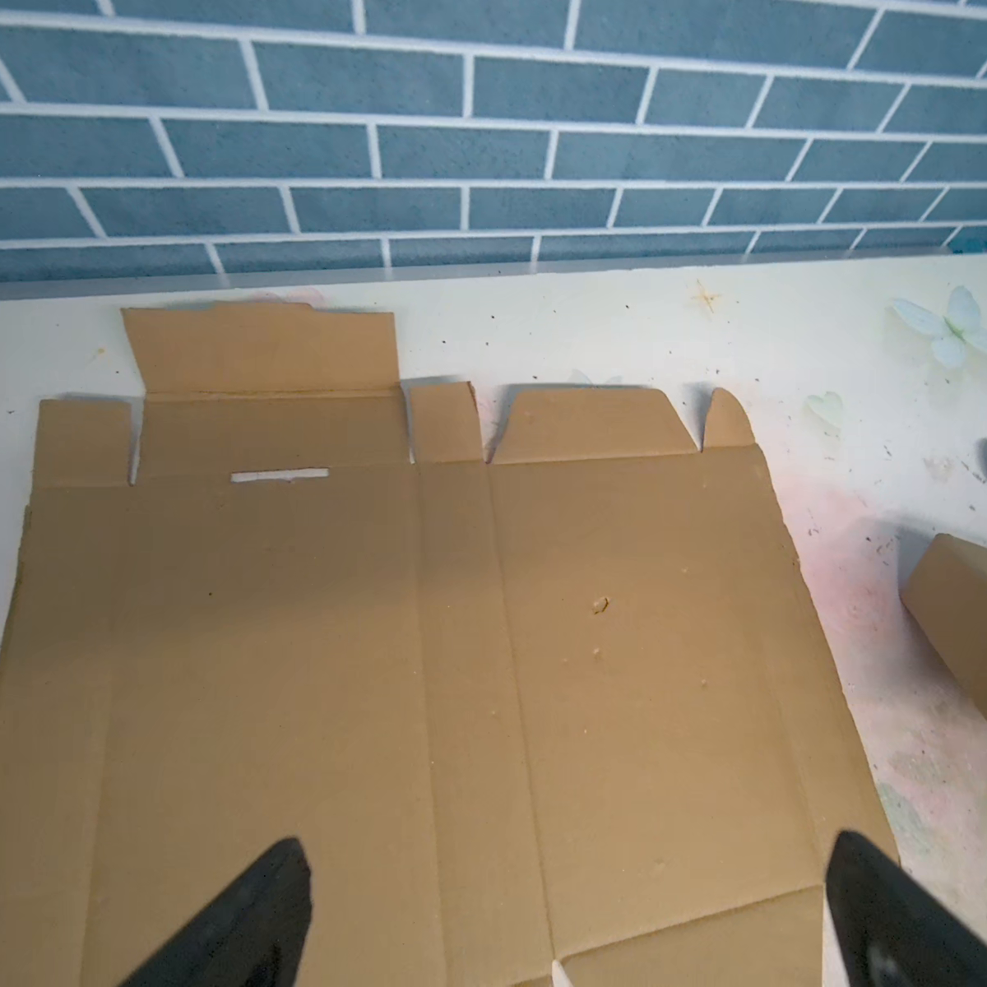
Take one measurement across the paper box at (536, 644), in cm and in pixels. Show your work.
Physical size: about 47.7 cm
Edges: (0, 644), (828, 644)
Size in the image = 828 - 0 = 828 px
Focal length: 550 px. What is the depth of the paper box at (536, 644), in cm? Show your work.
Depth = focal length * physical size / size in the image = 550 * 47.7 / 828 = 31.7 cm
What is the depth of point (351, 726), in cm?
30.1
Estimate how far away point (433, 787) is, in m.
0.297
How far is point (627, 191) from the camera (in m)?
0.453
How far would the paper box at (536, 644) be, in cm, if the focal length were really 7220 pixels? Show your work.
Depth = focal length * physical size / size in the image = 7220 * 47.7 / 828 = 415.9 cm
